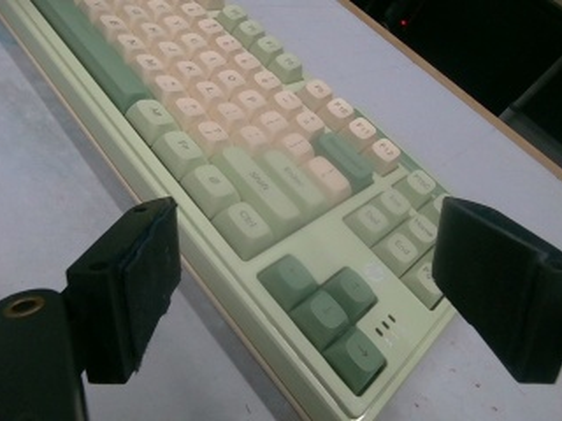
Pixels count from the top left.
How far away from the viewer does the green arrow keys located at 327,311 sit (centimetres)? Estimated at 14.4 centimeters.
is the surface at 218,276 closer than 6 centimeters to the camera
Yes or no? No
In three-dimensional space, how far apart are the surface at 218,276 and the green arrow keys located at 327,311 (centimetres)? Around 4.4 centimeters.
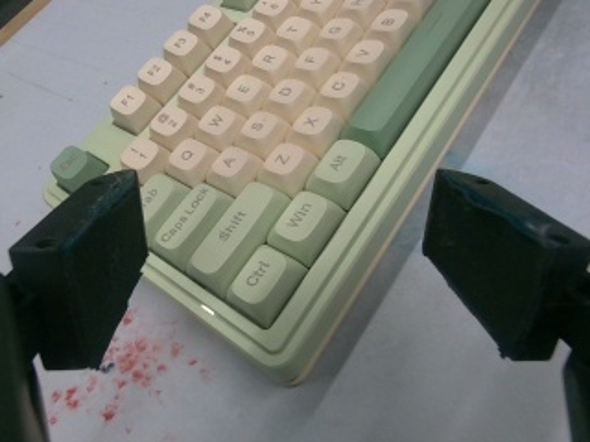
How far away from the viewer does the keyboard located at 281,174 sit (centimetres)? Estimated at 13.9 centimeters.
is the surface at 461,181 closer than 6 centimeters to the camera
Yes or no? No
In three-dimensional space, how far apart are the surface at 461,181 and the keyboard located at 281,174 (centimetres)? Around 6.2 centimeters.
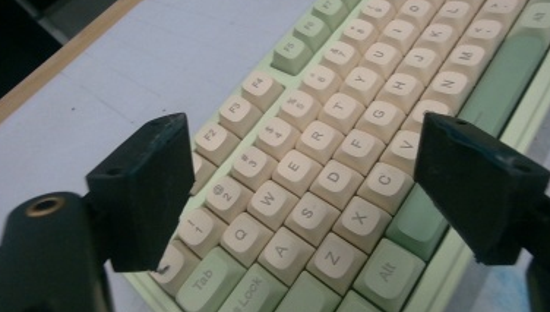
How far away from the viewer does the keyboard located at 357,88 sit (centimetres)? Estimated at 15.5 centimeters.
is the surface at 392,292 closer than 8 centimeters to the camera
Yes or no? No
In three-dimensional space, how far apart are the keyboard located at 357,88 and the surface at 164,68 (centimetres)? Around 18.8 centimeters.
